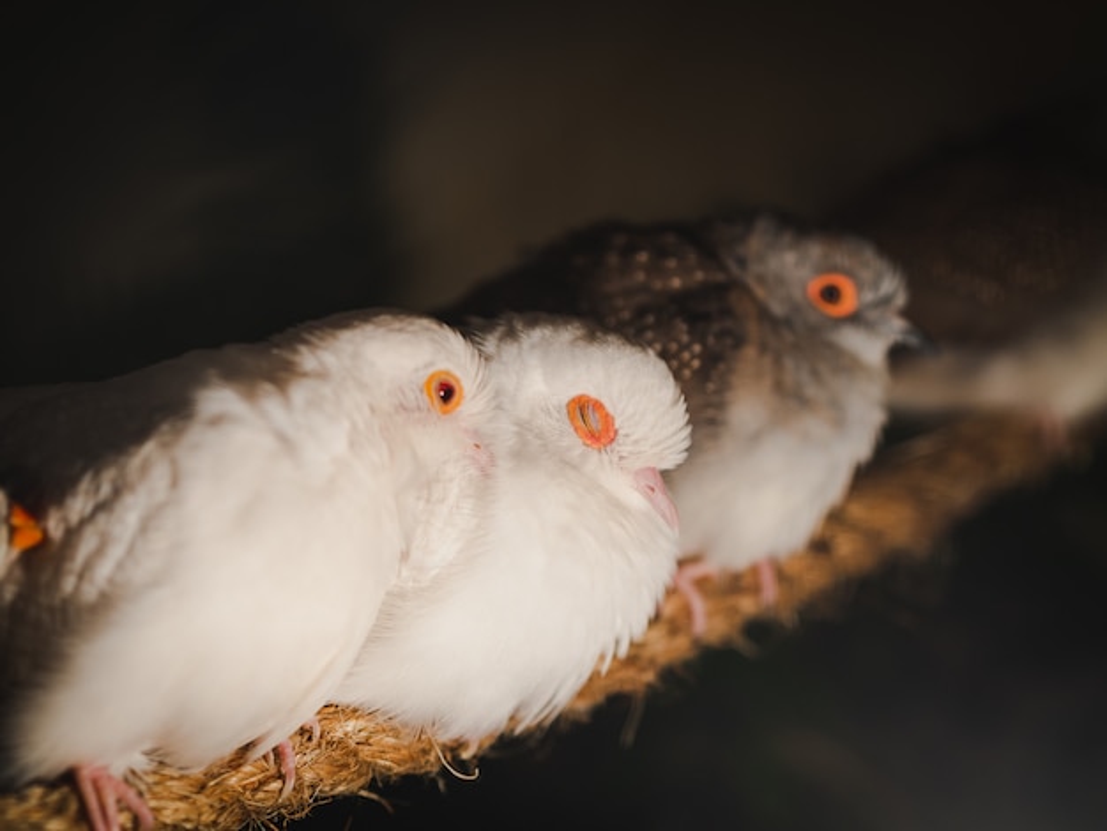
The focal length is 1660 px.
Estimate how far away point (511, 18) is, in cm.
35.0
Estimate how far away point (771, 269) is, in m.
0.346
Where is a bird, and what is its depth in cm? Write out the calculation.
Position in the image: (738, 361)
Endpoints: (618, 223), (844, 492)
Span in pixels = √((844 − 618)² + (492 − 223)²) = 351 px
Real span ≈ 7.0 cm
Depth = focal length × real span / span in pixels = 1660 × 7.0 / 351 = 33.1 cm
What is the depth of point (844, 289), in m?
0.345
